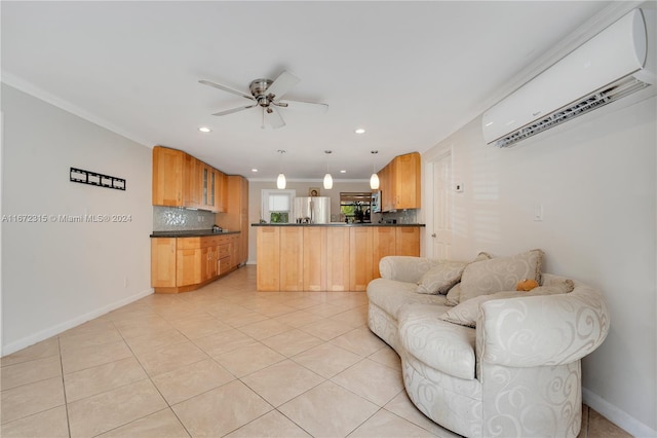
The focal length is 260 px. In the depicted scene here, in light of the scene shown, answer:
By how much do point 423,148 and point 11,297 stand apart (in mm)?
4980

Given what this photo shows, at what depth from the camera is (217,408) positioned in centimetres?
152

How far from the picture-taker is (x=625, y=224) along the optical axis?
4.70ft

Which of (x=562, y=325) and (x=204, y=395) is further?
(x=204, y=395)

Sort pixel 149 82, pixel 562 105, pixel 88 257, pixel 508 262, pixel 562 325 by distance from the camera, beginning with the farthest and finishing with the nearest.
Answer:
1. pixel 88 257
2. pixel 149 82
3. pixel 508 262
4. pixel 562 105
5. pixel 562 325

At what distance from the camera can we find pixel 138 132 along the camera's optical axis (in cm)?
347

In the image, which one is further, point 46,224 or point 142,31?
point 46,224

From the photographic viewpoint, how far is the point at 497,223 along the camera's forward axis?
2471mm

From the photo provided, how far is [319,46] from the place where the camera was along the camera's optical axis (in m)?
1.78

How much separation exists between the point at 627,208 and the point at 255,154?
4521 mm

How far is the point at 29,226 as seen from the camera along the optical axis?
2340 millimetres

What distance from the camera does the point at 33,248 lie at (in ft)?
7.76

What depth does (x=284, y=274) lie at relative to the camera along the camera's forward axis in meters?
4.17

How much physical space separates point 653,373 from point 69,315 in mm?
4582

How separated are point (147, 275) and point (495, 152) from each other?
192 inches

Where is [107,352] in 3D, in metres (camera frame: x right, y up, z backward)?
(-1.89, -1.14, -2.20)

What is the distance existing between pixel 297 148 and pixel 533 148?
3.16m

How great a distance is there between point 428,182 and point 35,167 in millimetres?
4656

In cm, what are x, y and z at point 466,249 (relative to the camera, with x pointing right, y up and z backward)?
(160, -35, -299)

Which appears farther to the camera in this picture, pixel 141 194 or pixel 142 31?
pixel 141 194

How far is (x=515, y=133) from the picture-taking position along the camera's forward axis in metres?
2.00

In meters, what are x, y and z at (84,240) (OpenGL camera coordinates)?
(-2.74, -0.24, -2.89)

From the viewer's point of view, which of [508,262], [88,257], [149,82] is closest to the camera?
[508,262]
